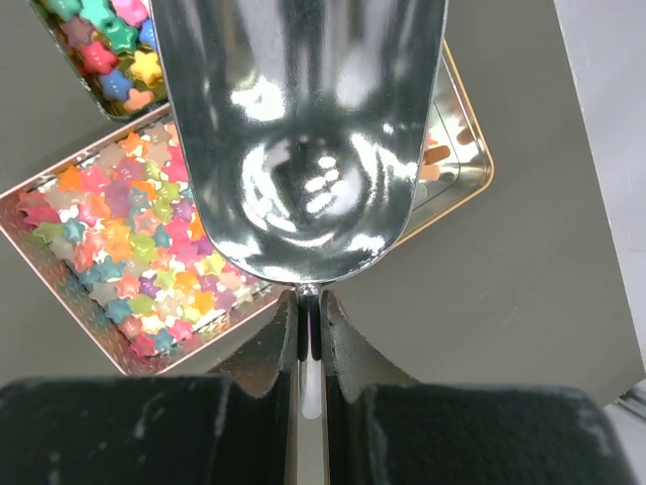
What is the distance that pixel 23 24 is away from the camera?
0.942ft

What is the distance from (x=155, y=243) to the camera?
330 millimetres

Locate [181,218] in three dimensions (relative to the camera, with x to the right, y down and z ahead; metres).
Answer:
(-0.119, -0.023, 0.331)

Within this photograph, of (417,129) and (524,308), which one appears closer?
(417,129)

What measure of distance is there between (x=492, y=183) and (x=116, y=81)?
36.0cm

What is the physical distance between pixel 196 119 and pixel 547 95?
43.9 centimetres

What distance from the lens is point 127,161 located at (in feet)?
1.016

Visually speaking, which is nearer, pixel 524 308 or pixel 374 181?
pixel 374 181

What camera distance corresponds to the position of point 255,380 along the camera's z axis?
0.231 feet

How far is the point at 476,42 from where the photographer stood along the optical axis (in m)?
0.380

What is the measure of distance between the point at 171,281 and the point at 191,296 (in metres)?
0.022

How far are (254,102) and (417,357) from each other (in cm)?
39.8

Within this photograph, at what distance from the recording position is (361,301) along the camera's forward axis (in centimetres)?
40.3

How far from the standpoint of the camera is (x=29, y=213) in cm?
30.1

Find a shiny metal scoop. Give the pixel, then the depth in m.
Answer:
(304,132), 0.092 m

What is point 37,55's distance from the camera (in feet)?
0.960

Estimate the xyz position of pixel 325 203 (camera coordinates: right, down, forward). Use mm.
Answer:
(1, -11, 100)

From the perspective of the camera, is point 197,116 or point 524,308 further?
point 524,308

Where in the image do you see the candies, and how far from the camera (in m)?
(132, 254), 0.327 m
